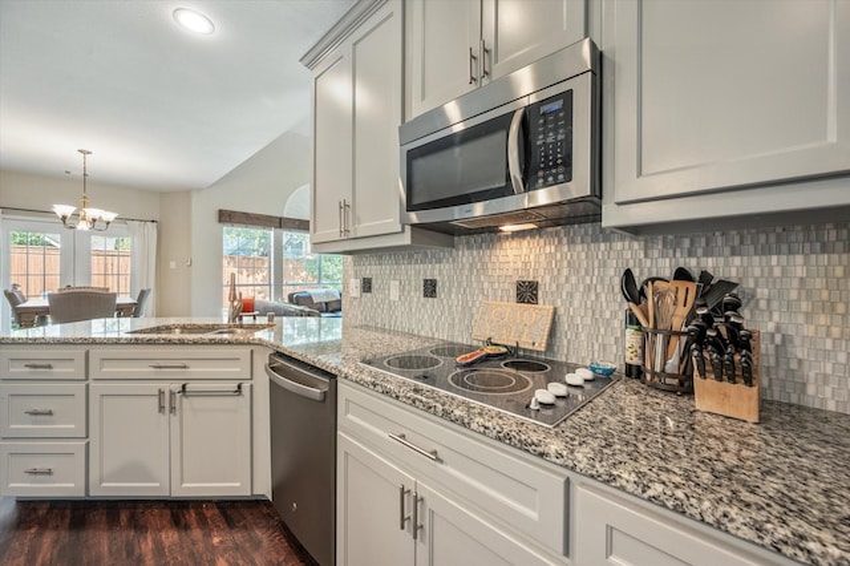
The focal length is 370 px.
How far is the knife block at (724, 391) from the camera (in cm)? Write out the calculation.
Edges: (751, 330), (751, 423)
Actual size ≈ 20.7 cm
Size in the image = 423 - 330 = 93 px
Depth = focal length × actual size / size in the image = 370 × 20.7 / 93 = 82.4 cm
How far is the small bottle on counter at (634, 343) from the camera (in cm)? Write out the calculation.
Edges: (631, 310), (631, 378)
Actual size ≈ 20.3 cm
Size in the image = 378 - 310 = 68 px
Depth = focal length × actual size / size in the image = 370 × 20.3 / 68 = 110.5 cm
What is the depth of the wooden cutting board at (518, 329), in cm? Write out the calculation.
Edges: (475, 317), (550, 329)
Actual size ≈ 29.5 cm
Size in the image = √((550 - 475)² + (329 - 317)²) = 76 px
Depth = focal length × actual size / size in the image = 370 × 29.5 / 76 = 143.6 cm
